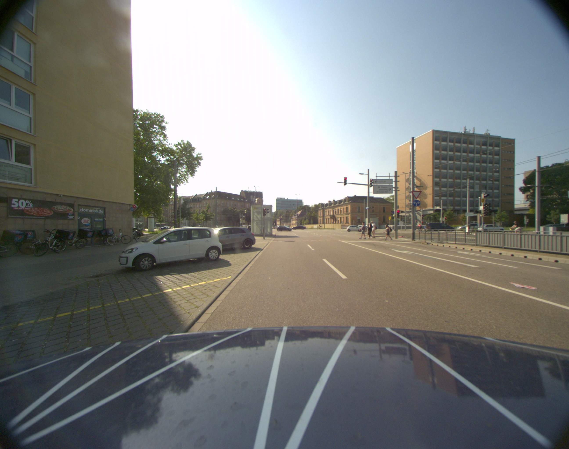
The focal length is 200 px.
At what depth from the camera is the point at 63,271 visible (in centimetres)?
748

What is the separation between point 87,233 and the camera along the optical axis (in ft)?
40.9

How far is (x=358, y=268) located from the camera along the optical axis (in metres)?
7.17

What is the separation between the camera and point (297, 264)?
8.17 metres

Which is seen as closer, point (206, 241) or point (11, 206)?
point (206, 241)

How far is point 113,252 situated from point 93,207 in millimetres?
4768

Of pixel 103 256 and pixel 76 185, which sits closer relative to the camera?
pixel 103 256

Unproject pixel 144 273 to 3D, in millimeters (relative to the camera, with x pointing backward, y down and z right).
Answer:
(-6818, 1613, -4814)

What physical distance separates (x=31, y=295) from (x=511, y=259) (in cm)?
1723

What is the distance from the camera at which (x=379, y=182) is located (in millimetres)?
20460

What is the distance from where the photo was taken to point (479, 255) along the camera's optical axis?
33.9 feet

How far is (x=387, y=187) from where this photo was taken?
67.0ft

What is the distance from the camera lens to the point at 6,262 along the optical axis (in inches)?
342

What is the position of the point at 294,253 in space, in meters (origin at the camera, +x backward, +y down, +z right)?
(-10.98, 1.49, 0.49)

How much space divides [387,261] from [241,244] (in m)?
7.96

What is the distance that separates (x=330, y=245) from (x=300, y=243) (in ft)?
10.0

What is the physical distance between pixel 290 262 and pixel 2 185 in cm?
1379

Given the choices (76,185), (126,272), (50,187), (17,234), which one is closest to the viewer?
(126,272)

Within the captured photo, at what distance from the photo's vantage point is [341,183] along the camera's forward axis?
20.6 m

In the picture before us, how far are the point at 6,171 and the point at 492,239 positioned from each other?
24.9 meters

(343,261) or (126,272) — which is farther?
(343,261)

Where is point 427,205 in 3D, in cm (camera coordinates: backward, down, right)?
(-7919, -859, 5636)

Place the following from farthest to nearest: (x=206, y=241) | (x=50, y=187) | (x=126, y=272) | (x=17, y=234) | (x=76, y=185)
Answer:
1. (x=76, y=185)
2. (x=50, y=187)
3. (x=17, y=234)
4. (x=206, y=241)
5. (x=126, y=272)
